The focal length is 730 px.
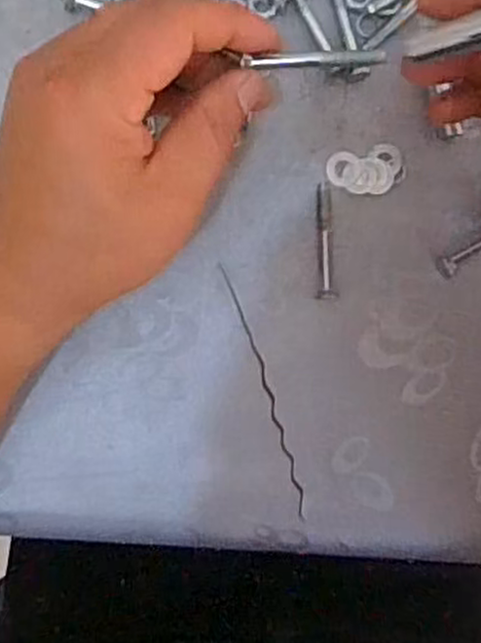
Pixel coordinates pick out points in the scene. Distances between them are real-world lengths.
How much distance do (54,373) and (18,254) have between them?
0.353 feet

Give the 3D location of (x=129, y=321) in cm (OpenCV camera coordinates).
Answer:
(-5.4, 0.0, 35.0)

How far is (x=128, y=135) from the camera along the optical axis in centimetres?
23.7

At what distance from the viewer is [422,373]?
355 millimetres

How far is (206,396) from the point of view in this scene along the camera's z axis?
35.2 cm

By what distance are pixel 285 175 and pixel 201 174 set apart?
0.303 ft

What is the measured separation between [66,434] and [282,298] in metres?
0.122

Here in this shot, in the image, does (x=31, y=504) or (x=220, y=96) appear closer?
(x=220, y=96)

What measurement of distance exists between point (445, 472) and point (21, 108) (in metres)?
0.254

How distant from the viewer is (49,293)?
10.11 inches

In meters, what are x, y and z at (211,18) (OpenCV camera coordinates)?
(-0.010, -0.102, 0.245)

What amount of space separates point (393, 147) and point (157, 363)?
15.5 cm

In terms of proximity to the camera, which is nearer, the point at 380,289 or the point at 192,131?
the point at 192,131

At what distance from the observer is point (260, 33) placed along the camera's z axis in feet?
0.846

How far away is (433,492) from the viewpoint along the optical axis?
1.173ft

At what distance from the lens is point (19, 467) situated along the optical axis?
1.145ft

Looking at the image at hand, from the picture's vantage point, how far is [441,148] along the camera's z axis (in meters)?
0.354

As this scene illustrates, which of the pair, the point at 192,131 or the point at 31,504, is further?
the point at 31,504

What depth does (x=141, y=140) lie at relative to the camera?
241 mm

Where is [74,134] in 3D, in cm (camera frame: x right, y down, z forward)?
(-5.2, -5.9, 23.0)

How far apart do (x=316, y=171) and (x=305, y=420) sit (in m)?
0.120
